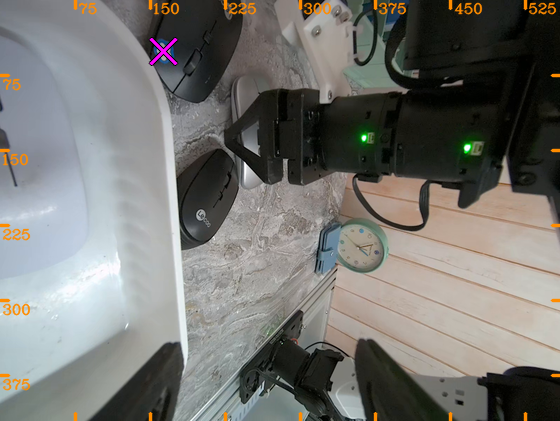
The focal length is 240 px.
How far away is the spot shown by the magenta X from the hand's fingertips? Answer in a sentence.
Distance is 174mm.
